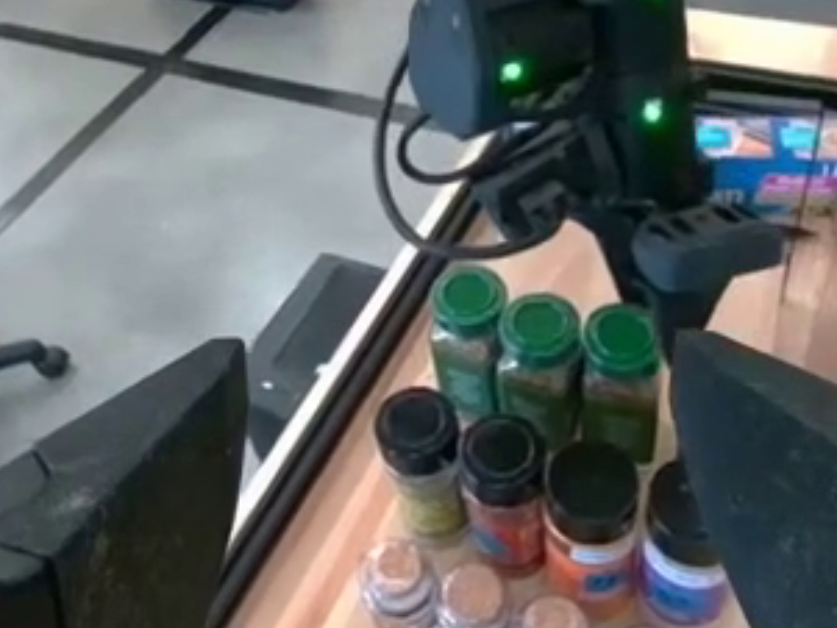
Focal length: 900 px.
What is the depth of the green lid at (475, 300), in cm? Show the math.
True size ≈ 4.1 cm
Endpoints: (432, 300), (504, 300)
Apparent size = 504 - 432 = 72 px
Depth = focal length × true size / apparent size = 900 × 4.1 / 72 = 51.2 cm
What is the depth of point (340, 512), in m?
0.605
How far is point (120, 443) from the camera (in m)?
0.075
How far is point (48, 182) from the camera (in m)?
2.235
